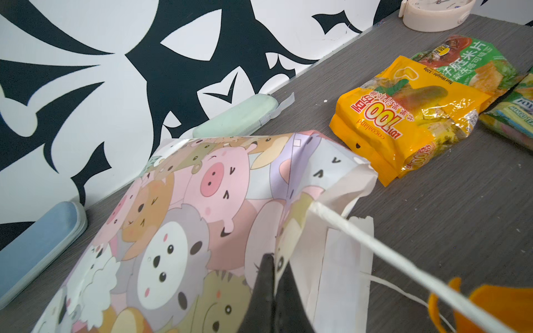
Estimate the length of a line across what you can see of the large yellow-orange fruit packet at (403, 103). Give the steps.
Real size ≈ 14.8 cm
Edge pixels: (383, 72), (438, 154)
Size in the image = sqrt((438 - 383)^2 + (154 - 72)^2) = 99 px
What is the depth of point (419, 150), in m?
0.23
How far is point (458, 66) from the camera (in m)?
0.31
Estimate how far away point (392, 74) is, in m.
0.30
